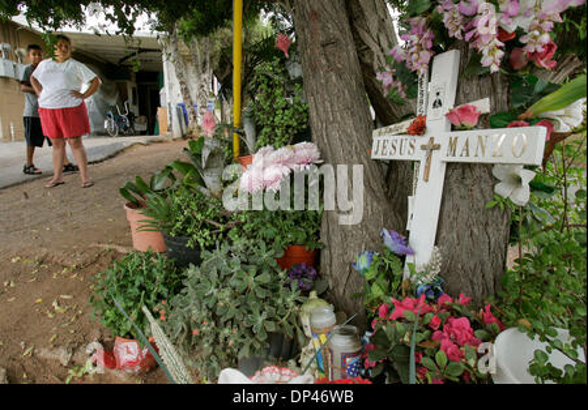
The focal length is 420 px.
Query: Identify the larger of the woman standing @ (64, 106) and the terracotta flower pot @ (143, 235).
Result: the woman standing
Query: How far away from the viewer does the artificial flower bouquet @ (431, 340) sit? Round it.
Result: roughly 1.3 metres
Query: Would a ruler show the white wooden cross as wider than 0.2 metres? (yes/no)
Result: yes
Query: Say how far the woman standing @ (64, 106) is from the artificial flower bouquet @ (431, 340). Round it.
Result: roughly 4.0 metres
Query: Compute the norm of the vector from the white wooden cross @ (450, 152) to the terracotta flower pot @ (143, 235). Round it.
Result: roughly 1.8 metres
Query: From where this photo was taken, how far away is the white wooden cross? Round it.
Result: roughly 1.4 metres
